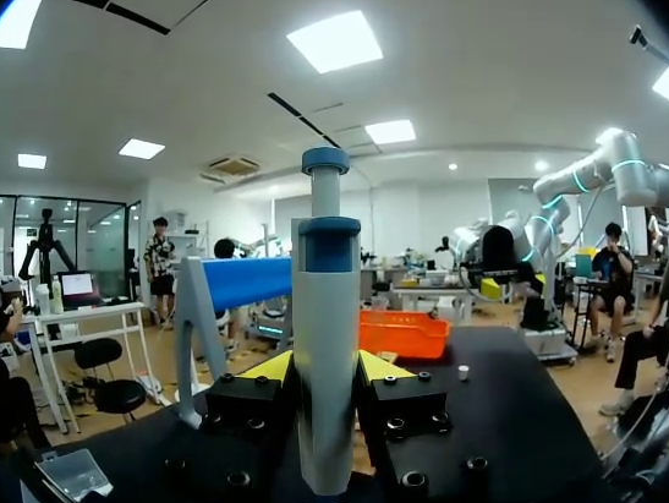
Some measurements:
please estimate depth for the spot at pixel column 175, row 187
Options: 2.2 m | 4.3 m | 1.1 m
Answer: 4.3 m
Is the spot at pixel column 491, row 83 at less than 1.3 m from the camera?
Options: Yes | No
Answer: No
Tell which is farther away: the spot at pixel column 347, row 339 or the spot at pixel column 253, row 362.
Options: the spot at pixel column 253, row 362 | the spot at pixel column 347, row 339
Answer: the spot at pixel column 253, row 362
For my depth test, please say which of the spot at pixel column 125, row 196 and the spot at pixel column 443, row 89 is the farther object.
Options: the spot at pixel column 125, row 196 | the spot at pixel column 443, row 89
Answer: the spot at pixel column 125, row 196
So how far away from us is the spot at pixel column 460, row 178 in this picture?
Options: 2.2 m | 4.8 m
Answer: 4.8 m
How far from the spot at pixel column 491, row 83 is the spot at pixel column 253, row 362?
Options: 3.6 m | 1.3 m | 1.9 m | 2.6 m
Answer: 3.6 m
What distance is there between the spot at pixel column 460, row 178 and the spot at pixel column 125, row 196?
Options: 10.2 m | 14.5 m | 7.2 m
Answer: 7.2 m
